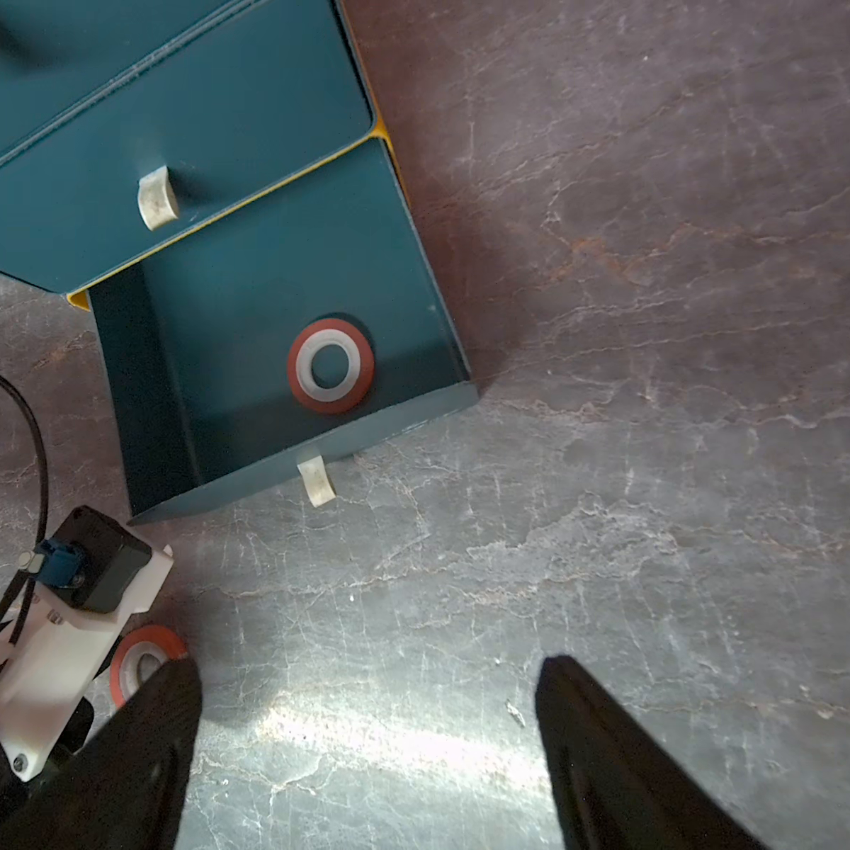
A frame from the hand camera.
If we only count the gripper's forward direction, how far is the open bottom drawer seen at (154,413) from the fingertips?
A: 0.20 metres
B: 0.03 metres
C: 0.11 metres
D: 0.06 metres
A: 0.20 metres
The gripper needs to line up with the open bottom drawer seen at (154,413); what side-to-side move does that take?
A: right 0.13 metres
B: left 0.13 metres
B: left 0.13 metres
